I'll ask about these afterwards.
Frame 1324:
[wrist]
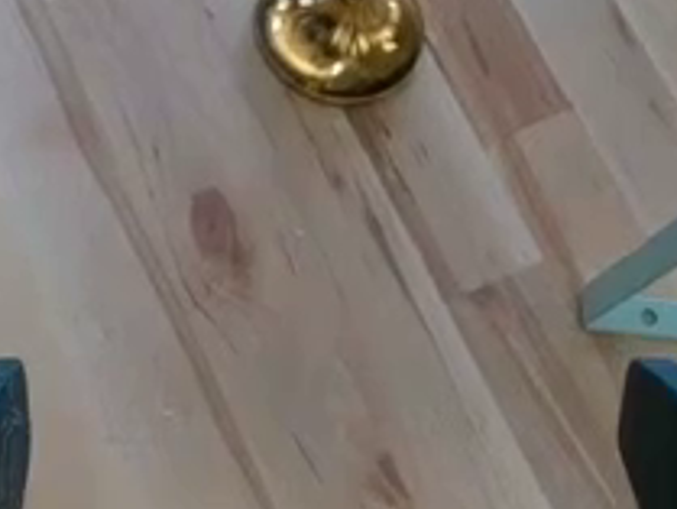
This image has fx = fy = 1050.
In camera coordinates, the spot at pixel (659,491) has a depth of 10.3 cm.
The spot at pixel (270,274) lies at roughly 37.8 cm from the camera.
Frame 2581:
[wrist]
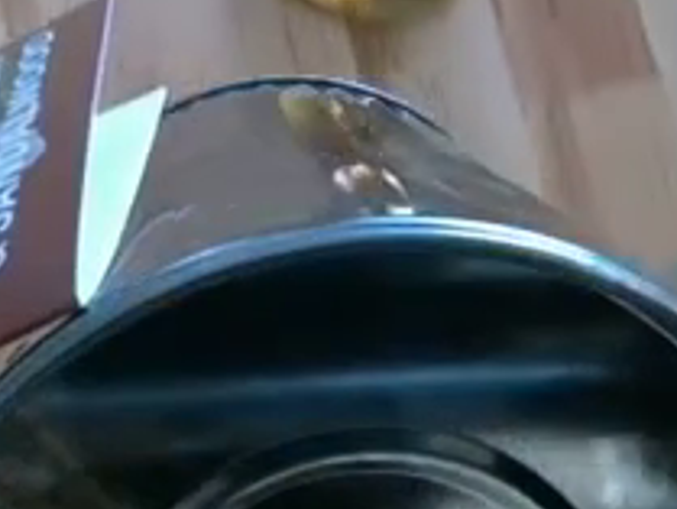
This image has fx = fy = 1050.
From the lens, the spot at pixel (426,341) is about 7.6 cm away.
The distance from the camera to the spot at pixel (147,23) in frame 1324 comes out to 39.7 cm.
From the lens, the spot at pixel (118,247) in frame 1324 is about 36.8 cm away.
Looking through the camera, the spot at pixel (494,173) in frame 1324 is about 41.1 cm away.
